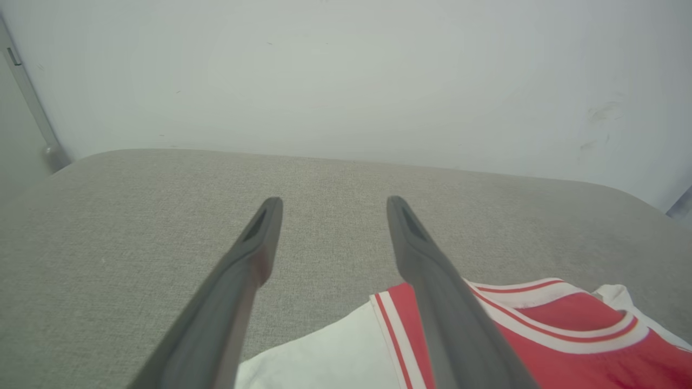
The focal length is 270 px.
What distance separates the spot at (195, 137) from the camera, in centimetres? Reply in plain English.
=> Roughly 64.7 cm from the viewpoint.
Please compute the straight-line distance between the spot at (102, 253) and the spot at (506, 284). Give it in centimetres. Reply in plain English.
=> roughly 41.2 cm
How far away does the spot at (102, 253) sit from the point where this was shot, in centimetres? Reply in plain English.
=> Its depth is about 25.2 cm.
